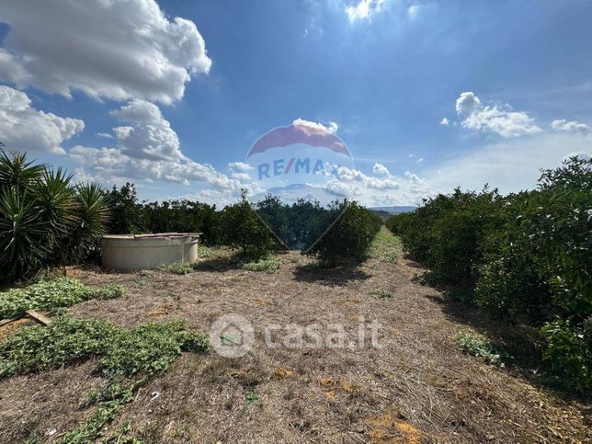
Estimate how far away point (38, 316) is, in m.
3.705
